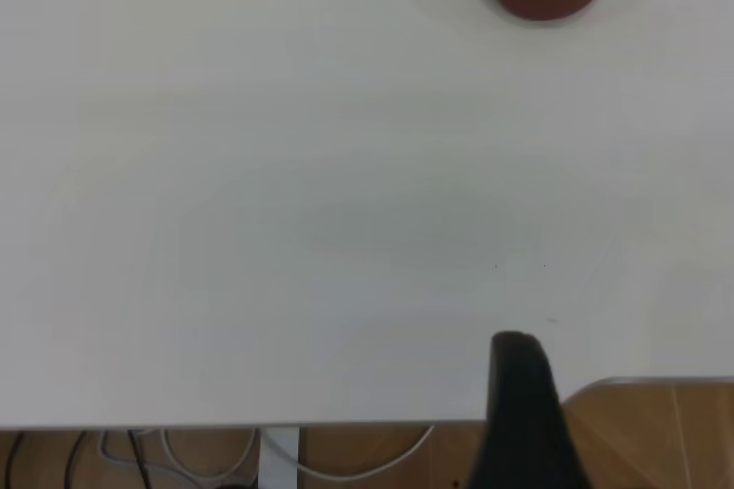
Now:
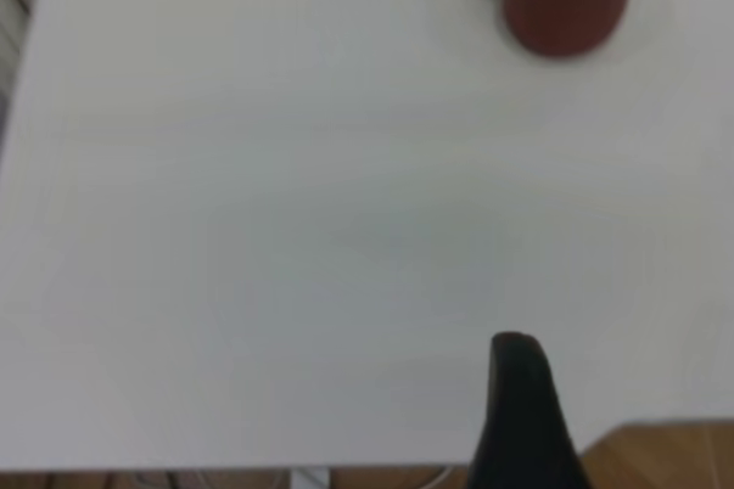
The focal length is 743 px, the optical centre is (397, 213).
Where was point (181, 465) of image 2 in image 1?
[160, 422]
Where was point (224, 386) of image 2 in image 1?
[203, 345]
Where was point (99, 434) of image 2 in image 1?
[74, 393]
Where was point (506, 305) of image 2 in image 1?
[487, 266]
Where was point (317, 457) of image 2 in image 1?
[301, 414]
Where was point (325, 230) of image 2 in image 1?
[305, 191]
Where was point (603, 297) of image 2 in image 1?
[583, 257]
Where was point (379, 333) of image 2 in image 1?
[359, 293]
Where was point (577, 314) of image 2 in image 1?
[558, 274]
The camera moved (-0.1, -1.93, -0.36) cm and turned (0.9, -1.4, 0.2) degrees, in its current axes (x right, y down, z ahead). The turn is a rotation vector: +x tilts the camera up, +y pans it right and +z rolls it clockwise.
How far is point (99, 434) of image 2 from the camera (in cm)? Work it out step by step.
Match in image 1: (74, 393)
Lens distortion: small
With the camera's turn undone = (74, 393) rotated by (-0.9, 1.4, -0.2) degrees = (95, 405)
Shift in y = 405 - 434 = -29 px
Pixels from centre = 405 - 213 = 192 px
Depth = (focal length · move down - pixels from centre · move ahead) / shift = (743 · (-1.93) - 192 · (-0.36)) / (-29) = (-1433.99 - (-69.12)) / (-29) = -1364.87 / (-29) = 47.1 cm
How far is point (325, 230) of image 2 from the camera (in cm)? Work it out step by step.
Match in image 1: (305, 191)
Lens distortion: small
With the camera's turn undone = (305, 191) rotated by (-0.9, 1.4, -0.2) degrees = (323, 203)
Shift in y = 203 - 230 = -27 px
Pixels from centre = 203 - 213 = -10 px
Depth = (focal length · move down - pixels from centre · move ahead) / shift = (743 · (-1.93) - (-10) · (-0.36)) / (-27) = (-1433.99 - 3.6) / (-27) = -1437.59 / (-27) = 53.2 cm
